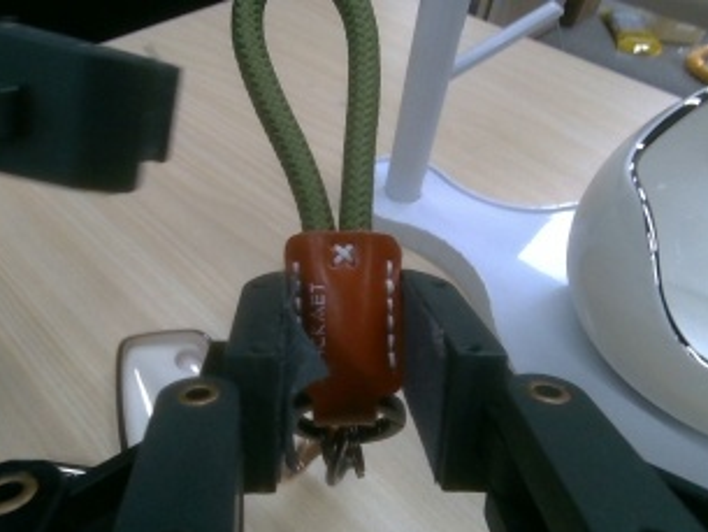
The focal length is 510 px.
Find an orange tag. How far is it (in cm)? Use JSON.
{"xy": [342, 261], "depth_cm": 8.5}
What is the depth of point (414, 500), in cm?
18.7
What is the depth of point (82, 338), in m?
0.225
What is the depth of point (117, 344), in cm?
22.3
